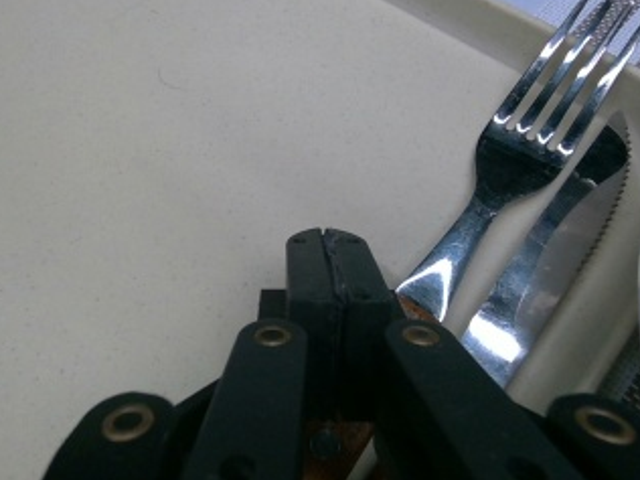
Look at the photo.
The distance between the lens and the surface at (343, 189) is 128 mm.
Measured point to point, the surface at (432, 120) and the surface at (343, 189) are 37 mm apart.
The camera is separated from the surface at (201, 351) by 108 mm.
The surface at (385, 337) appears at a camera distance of 72 mm.
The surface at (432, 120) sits 138 mm from the camera.
